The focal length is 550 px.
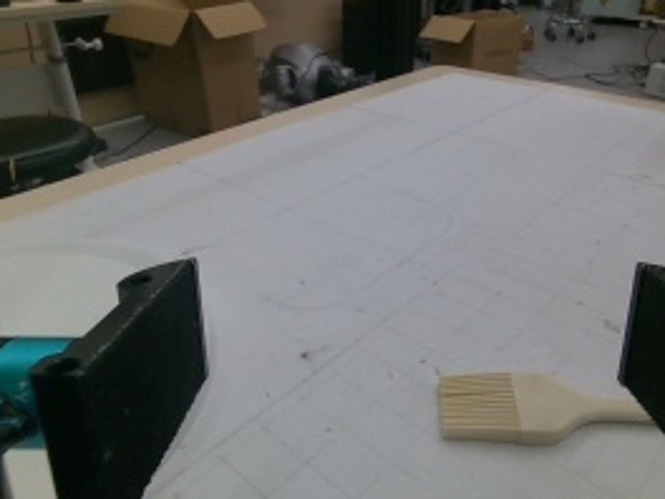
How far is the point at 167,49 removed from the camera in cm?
235.3

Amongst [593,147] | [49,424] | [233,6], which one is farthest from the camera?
[233,6]

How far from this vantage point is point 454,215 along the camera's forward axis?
1.175ft

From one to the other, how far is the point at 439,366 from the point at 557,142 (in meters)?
0.317

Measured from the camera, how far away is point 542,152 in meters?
0.451

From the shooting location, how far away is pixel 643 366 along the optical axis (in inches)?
3.58

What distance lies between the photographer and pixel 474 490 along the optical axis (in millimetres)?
184

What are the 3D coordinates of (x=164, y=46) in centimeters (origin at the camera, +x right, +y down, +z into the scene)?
(-70.0, -85.2, 235.6)

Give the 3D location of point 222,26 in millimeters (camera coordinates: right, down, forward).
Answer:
(-428, -877, 2198)

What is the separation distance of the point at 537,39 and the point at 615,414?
4821 mm

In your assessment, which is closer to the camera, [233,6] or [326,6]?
[233,6]

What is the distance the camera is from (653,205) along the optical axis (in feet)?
1.195

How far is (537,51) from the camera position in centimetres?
401.5

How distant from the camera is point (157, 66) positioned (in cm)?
246.1

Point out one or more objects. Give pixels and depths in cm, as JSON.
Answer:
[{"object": "brush", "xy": [530, 407], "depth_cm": 21.4}]

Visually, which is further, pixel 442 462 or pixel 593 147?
pixel 593 147

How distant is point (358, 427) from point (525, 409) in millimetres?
67
